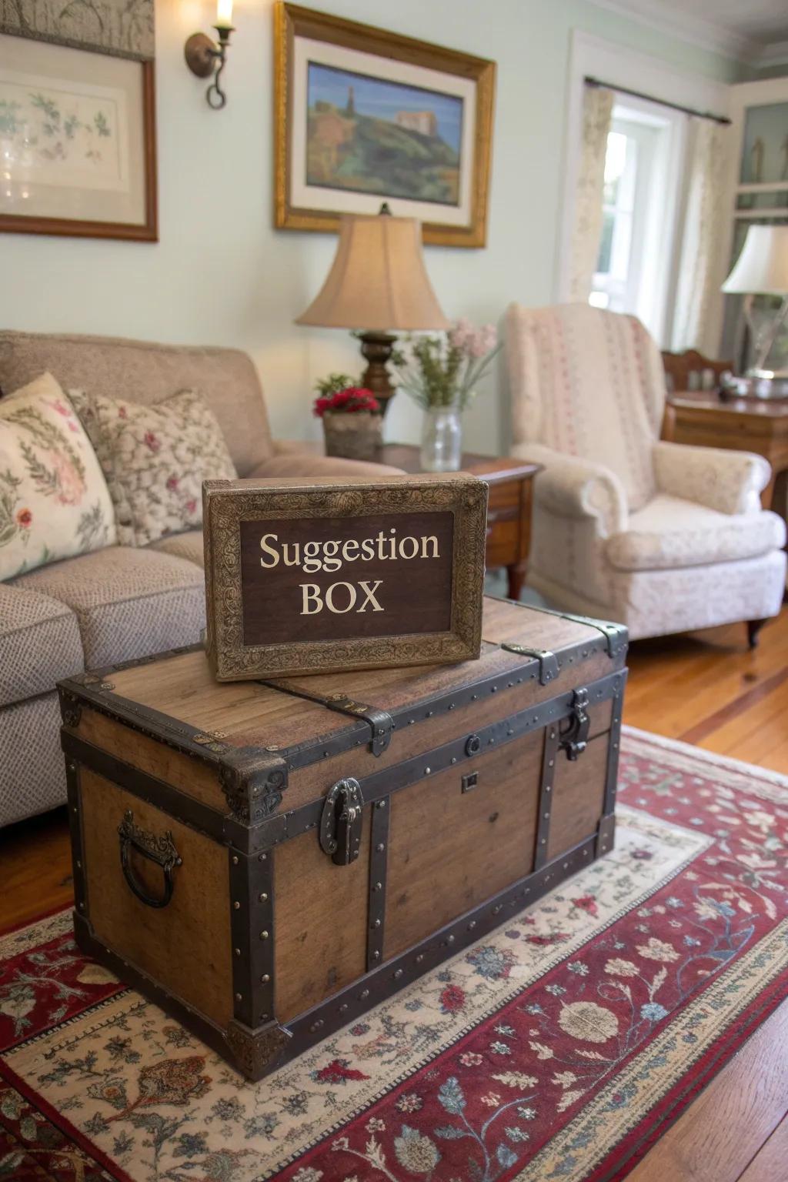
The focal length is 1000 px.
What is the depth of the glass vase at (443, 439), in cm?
285.0
